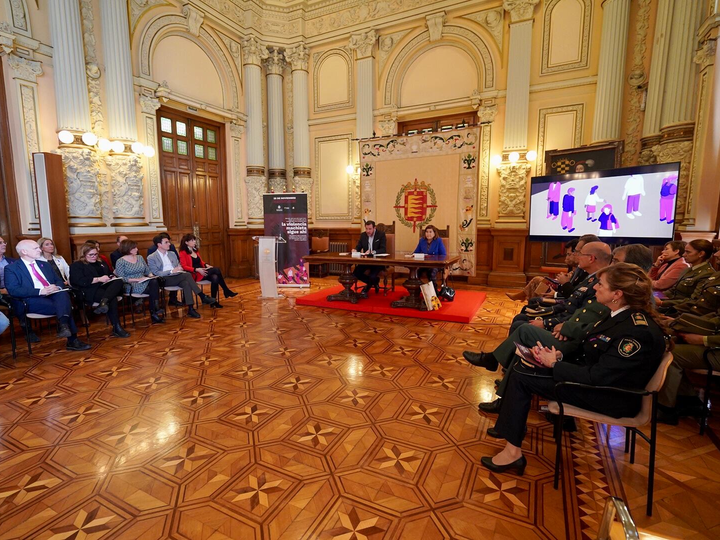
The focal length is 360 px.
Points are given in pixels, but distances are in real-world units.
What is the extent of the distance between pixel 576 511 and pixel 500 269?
19.8ft

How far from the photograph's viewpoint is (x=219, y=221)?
8176mm

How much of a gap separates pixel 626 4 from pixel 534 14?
1408 millimetres

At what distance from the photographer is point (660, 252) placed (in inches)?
223

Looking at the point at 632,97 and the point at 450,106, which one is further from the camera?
the point at 450,106

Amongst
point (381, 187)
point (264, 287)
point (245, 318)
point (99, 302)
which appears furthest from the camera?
point (381, 187)

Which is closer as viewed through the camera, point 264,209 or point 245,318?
point 245,318

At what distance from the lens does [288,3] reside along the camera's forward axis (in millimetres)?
8304

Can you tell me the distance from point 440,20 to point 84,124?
677 centimetres

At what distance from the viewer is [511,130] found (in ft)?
22.9

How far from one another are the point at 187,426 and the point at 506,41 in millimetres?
8184

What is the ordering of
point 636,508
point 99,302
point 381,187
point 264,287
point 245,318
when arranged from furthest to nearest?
point 381,187 → point 264,287 → point 245,318 → point 99,302 → point 636,508

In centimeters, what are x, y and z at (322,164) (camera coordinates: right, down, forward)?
(-95, -263, 899)

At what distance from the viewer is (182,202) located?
7251 millimetres

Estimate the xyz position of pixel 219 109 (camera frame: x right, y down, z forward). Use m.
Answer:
(-3.06, -3.47, 7.74)

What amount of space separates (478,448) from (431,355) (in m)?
1.46

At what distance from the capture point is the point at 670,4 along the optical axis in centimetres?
539

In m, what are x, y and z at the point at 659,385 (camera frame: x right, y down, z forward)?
(1.27, 0.49, 1.57)

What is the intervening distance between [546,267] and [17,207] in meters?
8.12

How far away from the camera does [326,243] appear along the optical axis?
8.63 meters

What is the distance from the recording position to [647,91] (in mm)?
5960

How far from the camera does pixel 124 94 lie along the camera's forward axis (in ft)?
18.7
